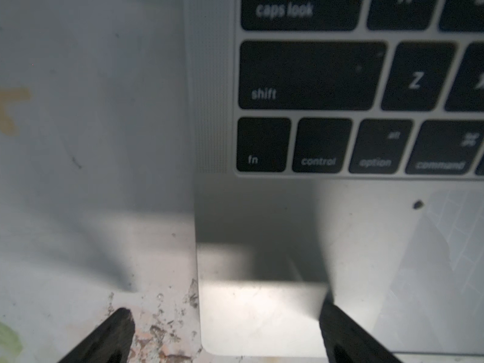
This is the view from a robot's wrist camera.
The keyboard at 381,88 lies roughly 98 mm from the fingertips.
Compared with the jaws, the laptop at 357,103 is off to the right.
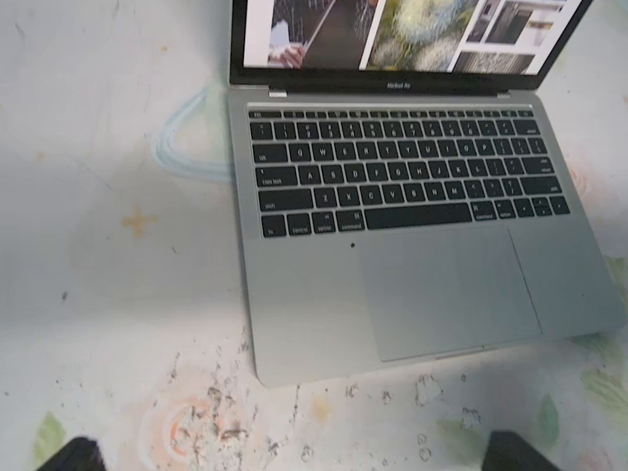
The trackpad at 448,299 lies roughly 241 mm from the fingertips.
